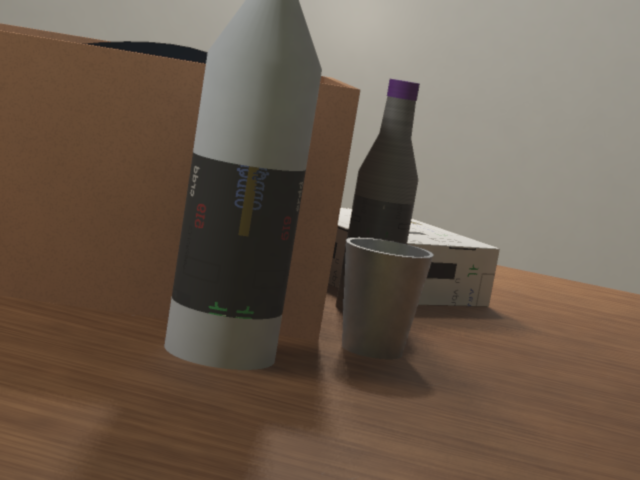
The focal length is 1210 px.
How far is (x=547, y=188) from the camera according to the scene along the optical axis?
4532 mm

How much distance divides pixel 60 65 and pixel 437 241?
0.480 m

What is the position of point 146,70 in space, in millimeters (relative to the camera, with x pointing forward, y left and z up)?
(1003, 144, 141)

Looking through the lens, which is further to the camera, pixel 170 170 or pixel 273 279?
pixel 170 170

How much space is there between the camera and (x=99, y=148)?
1.011m

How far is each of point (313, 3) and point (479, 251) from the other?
10.786 ft

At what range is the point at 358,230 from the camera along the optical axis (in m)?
1.175

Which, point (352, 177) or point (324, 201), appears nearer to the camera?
point (324, 201)

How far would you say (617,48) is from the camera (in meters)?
4.445

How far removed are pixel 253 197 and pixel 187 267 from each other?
7.7 centimetres

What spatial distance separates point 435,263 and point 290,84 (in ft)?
1.453

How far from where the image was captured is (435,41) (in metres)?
4.472

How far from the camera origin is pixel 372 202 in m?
1.165

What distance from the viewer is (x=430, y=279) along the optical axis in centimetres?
128.4

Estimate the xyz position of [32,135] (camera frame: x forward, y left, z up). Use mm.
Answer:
(1005, 239, 87)

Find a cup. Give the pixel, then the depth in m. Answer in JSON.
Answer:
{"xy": [381, 295], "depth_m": 1.009}

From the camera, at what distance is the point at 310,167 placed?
1026mm

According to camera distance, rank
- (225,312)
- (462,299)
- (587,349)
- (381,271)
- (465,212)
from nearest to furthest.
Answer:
(225,312) → (381,271) → (587,349) → (462,299) → (465,212)
